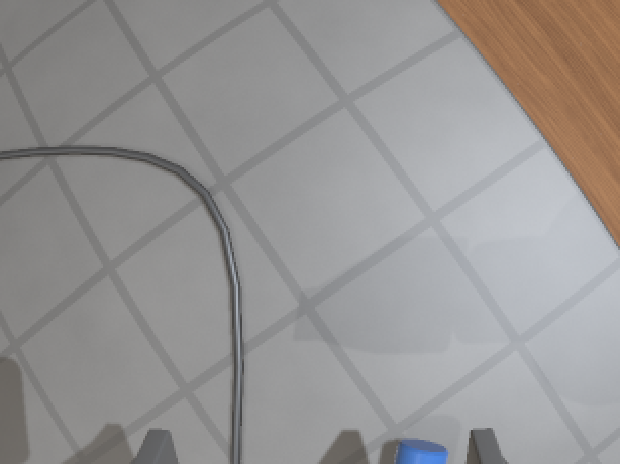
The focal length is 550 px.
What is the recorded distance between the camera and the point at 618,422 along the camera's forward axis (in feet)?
0.605

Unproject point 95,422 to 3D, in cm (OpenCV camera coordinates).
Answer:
(-8.8, 7.5, 20.2)

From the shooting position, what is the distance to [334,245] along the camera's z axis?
0.204 meters

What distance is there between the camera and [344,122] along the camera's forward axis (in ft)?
0.688

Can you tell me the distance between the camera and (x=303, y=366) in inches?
7.81

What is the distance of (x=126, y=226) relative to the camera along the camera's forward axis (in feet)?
0.694

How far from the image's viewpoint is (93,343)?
20.6cm

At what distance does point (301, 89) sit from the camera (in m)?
0.213

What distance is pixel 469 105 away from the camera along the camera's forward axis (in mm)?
207

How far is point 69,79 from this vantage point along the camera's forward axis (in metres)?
0.223
